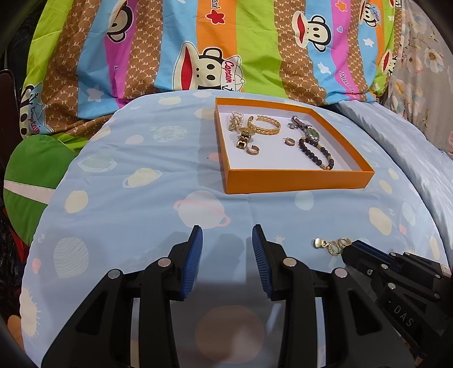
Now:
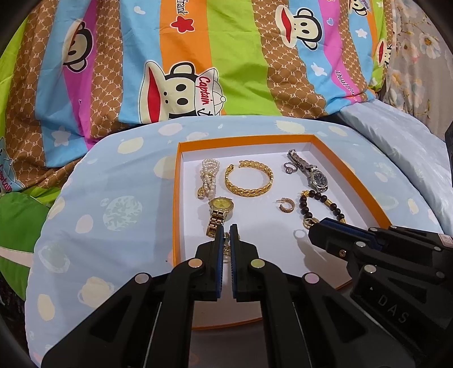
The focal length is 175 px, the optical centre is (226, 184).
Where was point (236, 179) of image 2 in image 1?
[255, 124]
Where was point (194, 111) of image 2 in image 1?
[220, 86]
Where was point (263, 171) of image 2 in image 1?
[273, 124]
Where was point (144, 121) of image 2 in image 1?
[176, 89]
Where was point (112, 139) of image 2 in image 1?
[150, 96]
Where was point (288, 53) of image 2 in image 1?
[299, 52]
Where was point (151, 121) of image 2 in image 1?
[182, 89]
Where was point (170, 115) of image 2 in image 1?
[199, 87]
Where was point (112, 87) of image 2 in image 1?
[149, 59]
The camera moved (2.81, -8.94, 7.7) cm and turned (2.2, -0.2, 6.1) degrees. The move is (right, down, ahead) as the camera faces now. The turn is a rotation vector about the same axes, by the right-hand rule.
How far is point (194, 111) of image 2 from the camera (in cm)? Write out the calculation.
Match in image 1: (220, 86)
Lens distortion: too large to triangulate
Estimated depth ≈ 37.2 cm
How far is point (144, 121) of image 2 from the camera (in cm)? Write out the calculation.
Match in image 1: (176, 89)
Lens distortion: too large to triangulate
Estimated depth ≈ 36.6 cm
